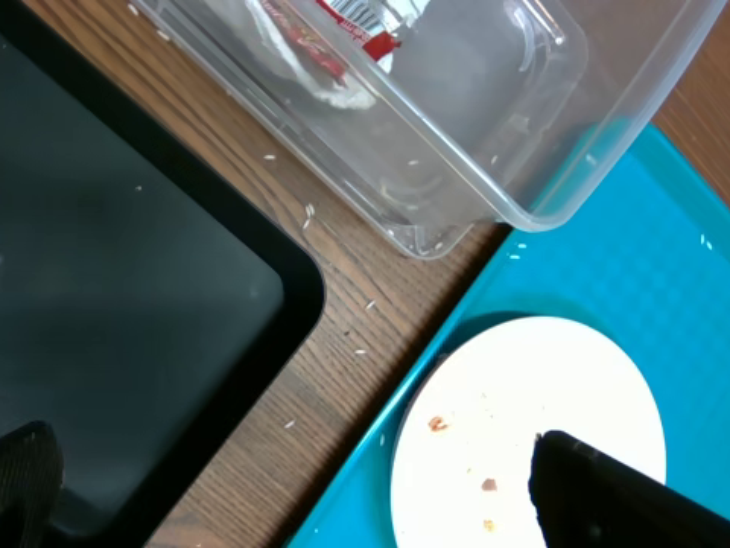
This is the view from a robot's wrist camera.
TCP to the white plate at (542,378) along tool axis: 171 mm
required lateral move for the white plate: Right
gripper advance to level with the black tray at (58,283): 142 mm
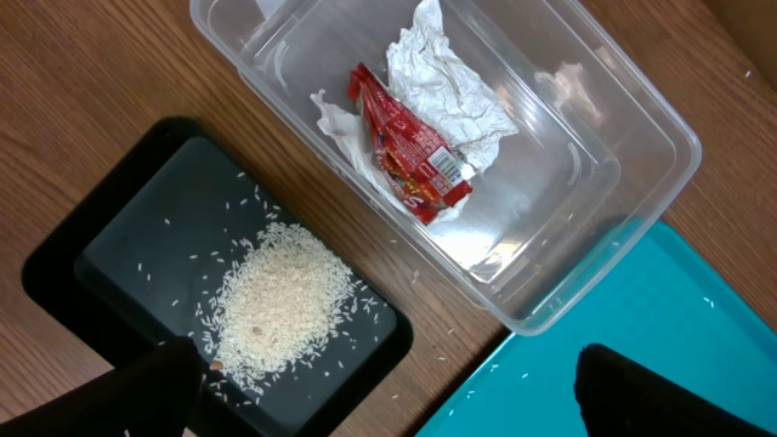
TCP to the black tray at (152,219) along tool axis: 234 mm
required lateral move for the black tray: Left
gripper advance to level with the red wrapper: 232 mm
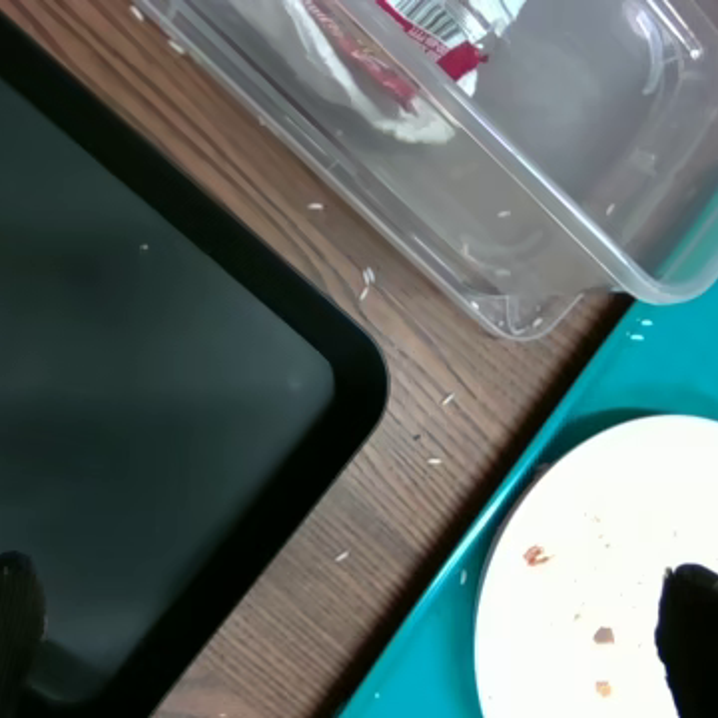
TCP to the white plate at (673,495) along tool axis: 171 mm
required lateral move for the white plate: Right
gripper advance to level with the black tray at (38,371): 142 mm
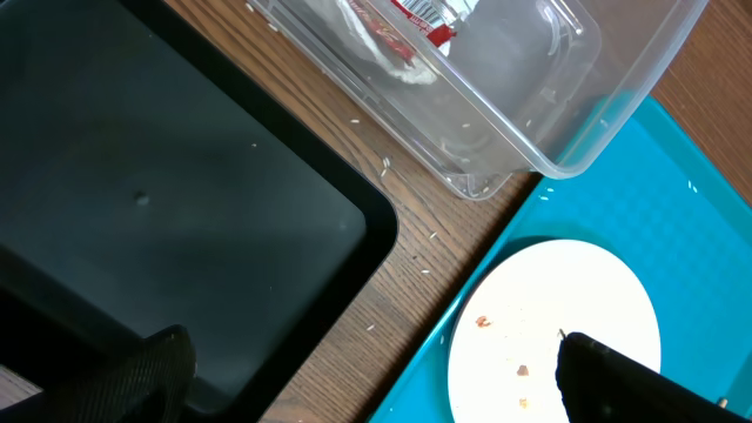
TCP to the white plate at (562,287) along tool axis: 176 mm
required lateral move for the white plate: Right
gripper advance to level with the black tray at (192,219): 141 mm
